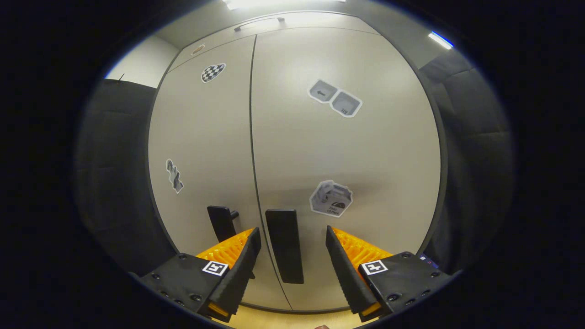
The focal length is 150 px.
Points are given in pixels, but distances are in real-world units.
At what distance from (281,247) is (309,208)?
0.199 ft

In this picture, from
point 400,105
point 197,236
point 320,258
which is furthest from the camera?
point 197,236

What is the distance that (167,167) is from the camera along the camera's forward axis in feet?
0.631

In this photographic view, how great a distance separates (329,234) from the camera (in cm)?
13.5

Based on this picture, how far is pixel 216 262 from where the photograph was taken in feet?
0.225

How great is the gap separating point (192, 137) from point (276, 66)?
0.169 m

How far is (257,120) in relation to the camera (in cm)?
16.3

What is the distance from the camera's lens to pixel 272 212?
129 mm

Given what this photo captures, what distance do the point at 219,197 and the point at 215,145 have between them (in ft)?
0.260

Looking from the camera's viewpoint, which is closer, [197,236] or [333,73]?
[333,73]

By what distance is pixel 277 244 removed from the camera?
136 millimetres

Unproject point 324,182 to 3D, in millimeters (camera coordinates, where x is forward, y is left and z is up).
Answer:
(158, -34, -18)

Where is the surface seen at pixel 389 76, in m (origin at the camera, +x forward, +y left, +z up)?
(0.131, -0.131, 0.141)

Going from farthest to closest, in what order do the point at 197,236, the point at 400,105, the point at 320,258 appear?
the point at 197,236 > the point at 320,258 > the point at 400,105

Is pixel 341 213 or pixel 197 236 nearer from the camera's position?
pixel 341 213

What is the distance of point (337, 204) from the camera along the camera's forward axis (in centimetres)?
15.8

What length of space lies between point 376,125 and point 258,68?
0.583 feet

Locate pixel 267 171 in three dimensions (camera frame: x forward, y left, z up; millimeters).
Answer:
(166, 30, -5)

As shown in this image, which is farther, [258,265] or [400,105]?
[258,265]

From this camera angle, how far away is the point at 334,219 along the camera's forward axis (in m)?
0.159

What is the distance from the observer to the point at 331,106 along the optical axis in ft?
0.491

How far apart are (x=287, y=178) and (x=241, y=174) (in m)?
0.058
